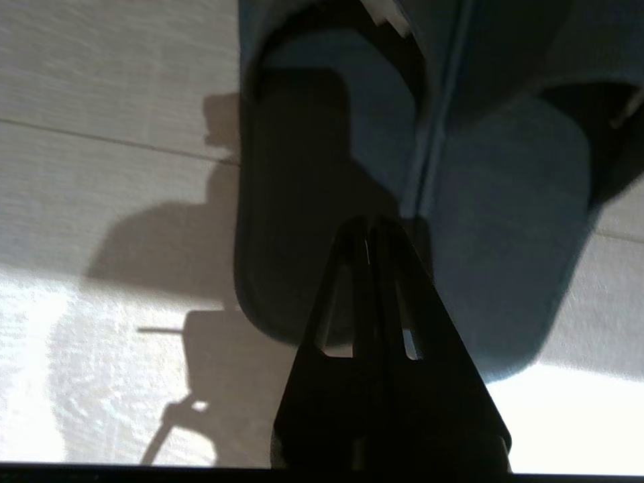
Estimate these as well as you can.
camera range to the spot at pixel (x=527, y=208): 21.4 cm.
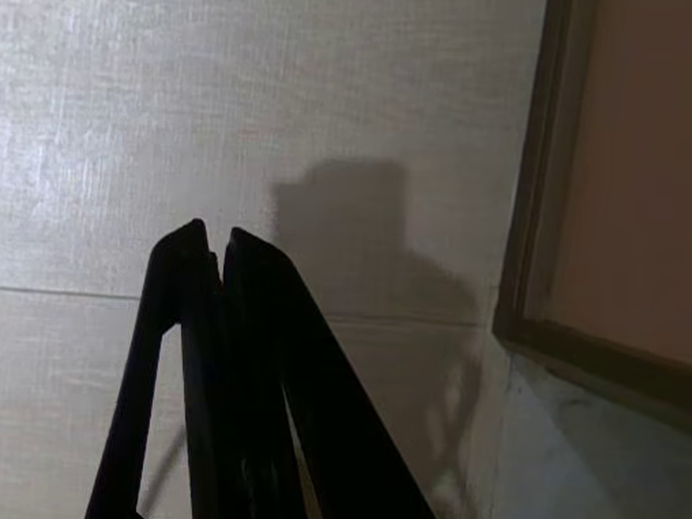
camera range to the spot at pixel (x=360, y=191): 53.0 cm.
